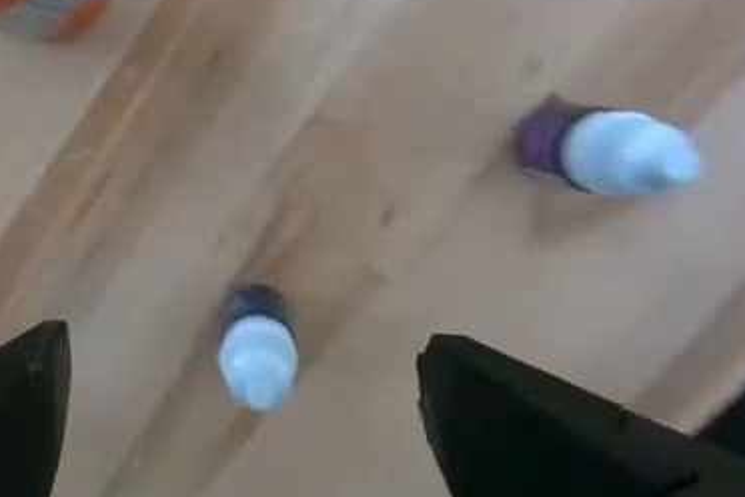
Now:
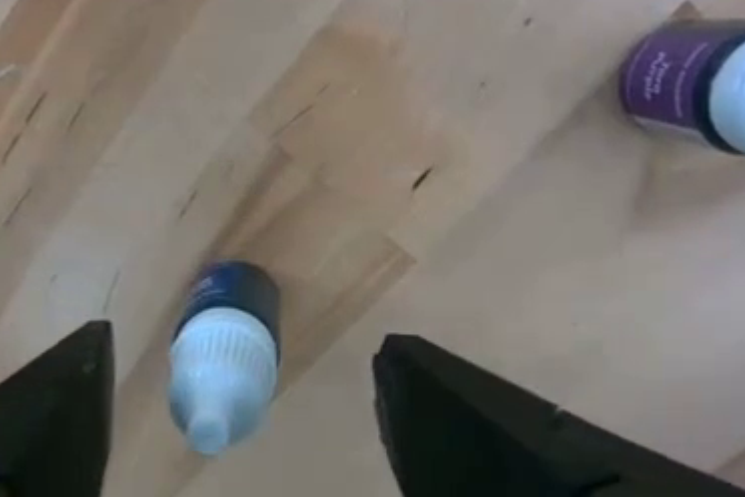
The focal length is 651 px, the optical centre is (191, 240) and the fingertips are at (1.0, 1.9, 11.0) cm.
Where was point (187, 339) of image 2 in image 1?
[234, 339]
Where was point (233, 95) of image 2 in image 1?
[249, 164]
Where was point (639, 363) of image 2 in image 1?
[551, 345]
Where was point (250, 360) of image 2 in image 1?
[281, 353]
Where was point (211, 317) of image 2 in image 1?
[250, 319]
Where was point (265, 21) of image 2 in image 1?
[270, 112]
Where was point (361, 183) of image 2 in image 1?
[344, 222]
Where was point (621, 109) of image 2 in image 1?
[517, 163]
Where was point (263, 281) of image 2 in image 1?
[278, 297]
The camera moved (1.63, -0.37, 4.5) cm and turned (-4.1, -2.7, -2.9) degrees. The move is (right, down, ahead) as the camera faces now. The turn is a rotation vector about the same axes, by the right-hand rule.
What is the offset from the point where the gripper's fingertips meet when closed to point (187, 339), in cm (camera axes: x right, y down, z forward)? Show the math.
In image 1: (234, 339)
Lens distortion: small
Corrected for the turn = (234, 339) rotated by (4.1, 2.7, 2.9) degrees = (261, 295)
Disparity in x = 261 - 187 = 74 px
Pixels from centre = 261 - 191 = 70 px
Depth = (focal length * move right - pixels from centre * move ahead) / disparity = (651 * 1.63 - 70 * 4.5) / 74 = (1061.13 - 315) / 74 = 746.13 / 74 = 10.1 cm
Right of the camera = (x - centre x) * depth / focal length = (187 - 191) * 10.1 / 651 = -0.1 cm
Down from the camera = (y - centre y) * depth / focal length = (339 - 240) * 10.1 / 651 = 1.5 cm
From the fingertips = (right, down, depth) - fingertips = (-0.1, 1.5, 10.1) - (1.0, 1.9, 11.0) = (-1.1, -0.4, -0.9) cm
If I closed now, would that point be between the fingertips? yes
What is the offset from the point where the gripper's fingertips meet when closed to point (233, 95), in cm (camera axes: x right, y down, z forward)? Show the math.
In image 1: (249, 164)
Lens distortion: small
Corrected for the turn = (249, 164) rotated by (4.1, 2.7, 2.9) degrees = (286, 120)
Disparity in x = 286 - 233 = 53 px
Pixels from centre = 286 - 191 = 95 px
Depth = (focal length * move right - pixels from centre * move ahead) / disparity = (651 * 1.63 - 95 * 4.5) / 53 = (1061.13 - 427.5) / 53 = 633.63 / 53 = 12.0 cm
Right of the camera = (x - centre x) * depth / focal length = (233 - 191) * 12.0 / 651 = 0.8 cm
Down from the camera = (y - centre y) * depth / focal length = (95 - 240) * 12.0 / 651 = -2.7 cm
From the fingertips = (right, down, depth) - fingertips = (0.8, -2.7, 12.0) - (1.0, 1.9, 11.0) = (-0.2, -4.6, 1.0) cm
If I closed now, would that point be between the fingertips? no
